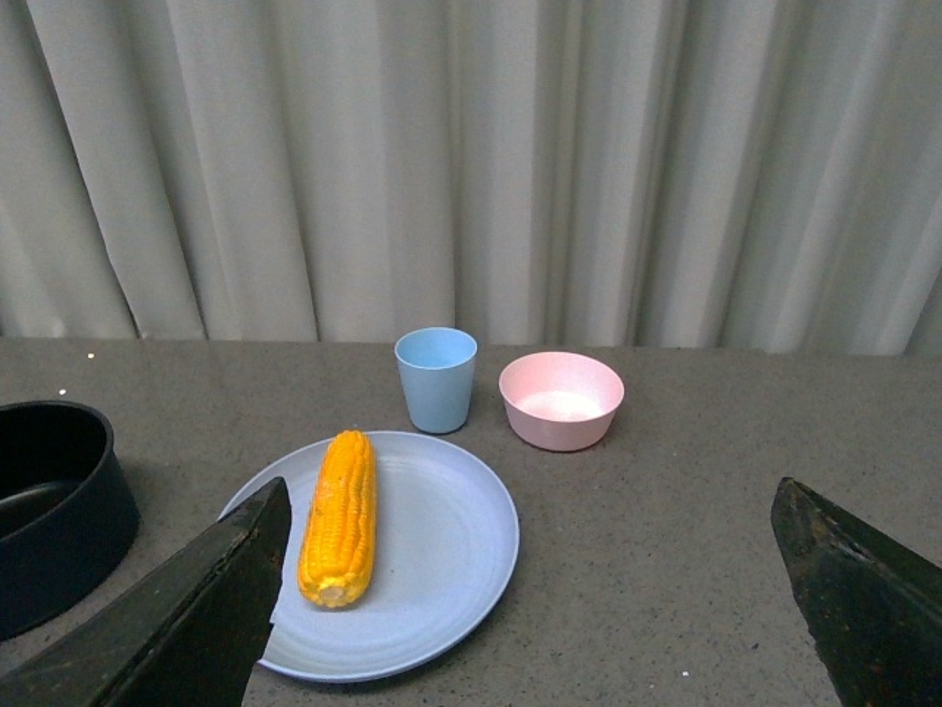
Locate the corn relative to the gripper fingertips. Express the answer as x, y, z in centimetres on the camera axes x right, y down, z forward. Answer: (-9.5, 10.1, 28.3)
